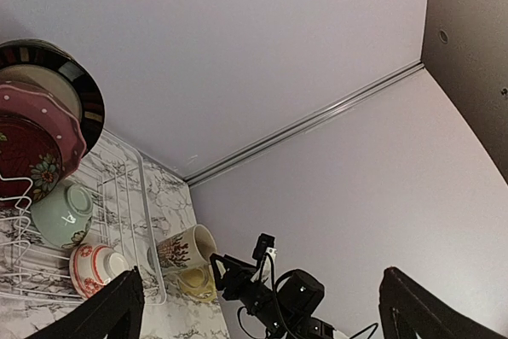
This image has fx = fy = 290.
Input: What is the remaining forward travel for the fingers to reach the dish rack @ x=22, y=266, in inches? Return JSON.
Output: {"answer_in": 4.8}
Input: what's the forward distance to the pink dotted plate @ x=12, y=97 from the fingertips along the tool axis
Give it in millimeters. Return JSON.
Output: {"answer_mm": 174}
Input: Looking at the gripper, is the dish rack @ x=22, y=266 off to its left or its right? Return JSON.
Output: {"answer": "left"}
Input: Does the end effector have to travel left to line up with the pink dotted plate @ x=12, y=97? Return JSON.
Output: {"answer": true}
